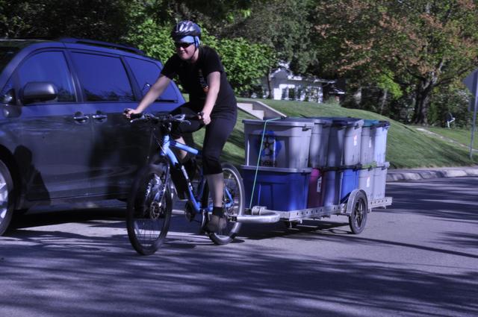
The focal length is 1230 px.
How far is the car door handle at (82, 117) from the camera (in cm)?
1252.8
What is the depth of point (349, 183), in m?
14.173
